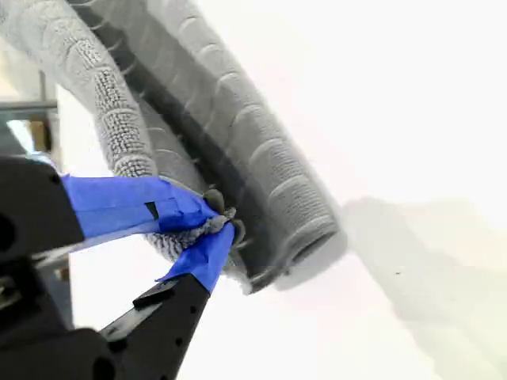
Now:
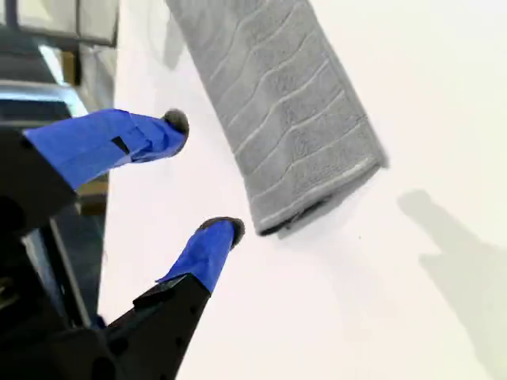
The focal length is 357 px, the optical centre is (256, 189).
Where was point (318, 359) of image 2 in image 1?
out of view
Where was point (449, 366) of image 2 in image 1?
out of view
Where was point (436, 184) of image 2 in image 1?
out of view
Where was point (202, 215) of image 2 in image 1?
hidden
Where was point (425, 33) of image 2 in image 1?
out of view
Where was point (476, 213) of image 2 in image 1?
out of view
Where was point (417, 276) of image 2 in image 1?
out of view
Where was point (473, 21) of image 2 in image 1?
out of view
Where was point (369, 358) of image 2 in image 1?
out of view
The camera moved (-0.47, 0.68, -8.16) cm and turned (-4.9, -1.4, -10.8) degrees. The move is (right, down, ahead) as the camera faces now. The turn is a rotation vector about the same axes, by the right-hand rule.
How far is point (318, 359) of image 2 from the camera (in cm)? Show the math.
In image 1: out of view, so can't triangulate
Depth ≈ 28.7 cm
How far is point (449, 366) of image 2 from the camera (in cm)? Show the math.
In image 1: out of view, so can't triangulate
Depth ≈ 20.1 cm
